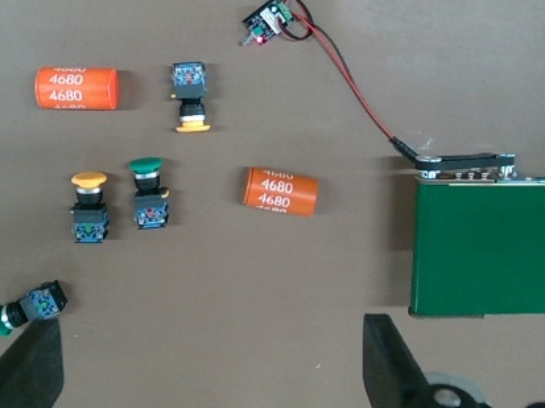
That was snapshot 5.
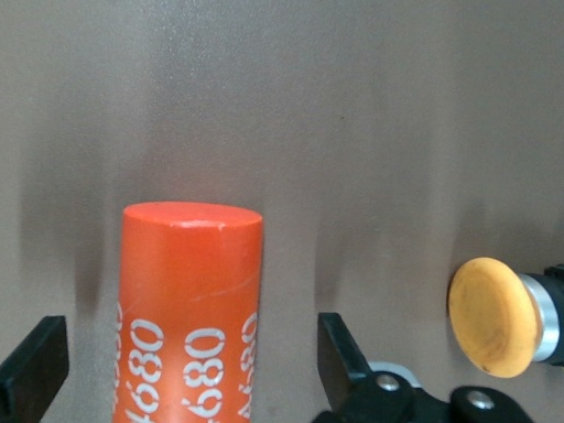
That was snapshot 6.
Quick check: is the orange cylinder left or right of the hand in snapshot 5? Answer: left
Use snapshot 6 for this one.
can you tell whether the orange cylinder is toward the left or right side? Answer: left
